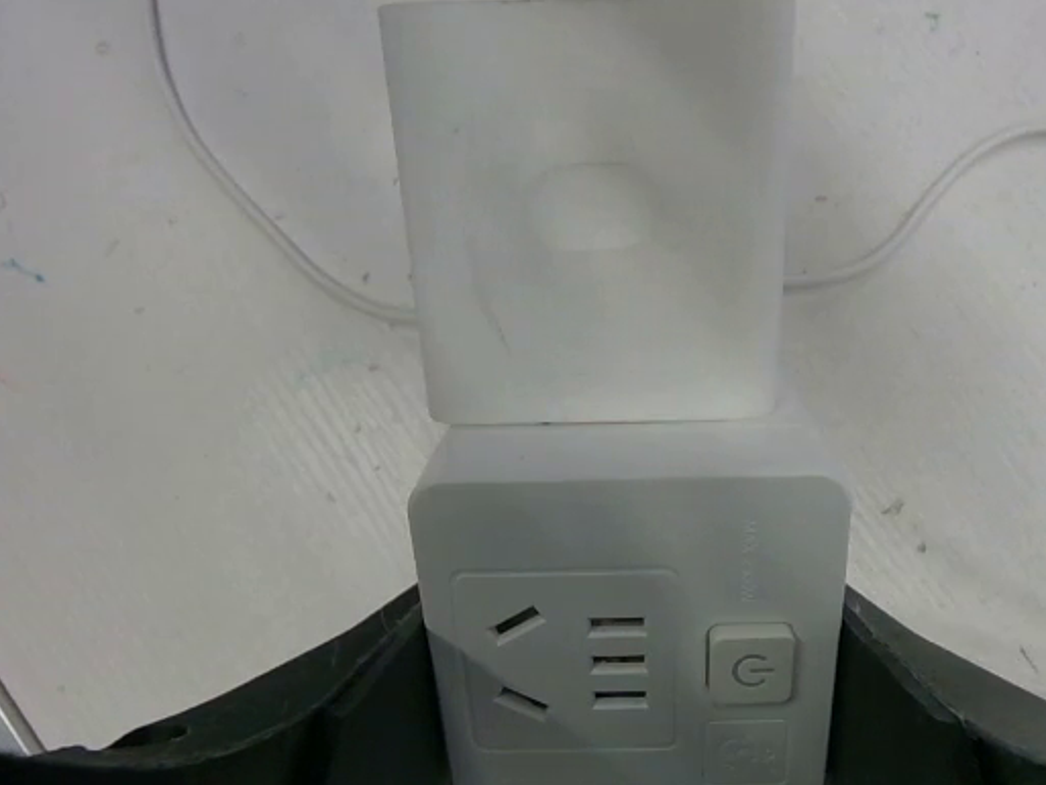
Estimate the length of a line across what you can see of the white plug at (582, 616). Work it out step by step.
True size ≈ 5.7 cm
Edges: (426, 622), (842, 608)
Apparent size = √((842 - 426)² + (622 - 608)²) = 416 px
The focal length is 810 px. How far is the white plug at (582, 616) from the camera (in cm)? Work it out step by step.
Distance from the camera = focal length · true size / apparent size = 810 · 5.7 / 416 = 11.1 cm
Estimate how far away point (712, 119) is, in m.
0.101
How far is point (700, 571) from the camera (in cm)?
10.6
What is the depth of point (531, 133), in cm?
10.2
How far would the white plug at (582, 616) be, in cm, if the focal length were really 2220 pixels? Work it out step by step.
Distance from the camera = focal length · true size / apparent size = 2220 · 5.7 / 416 = 30.4 cm
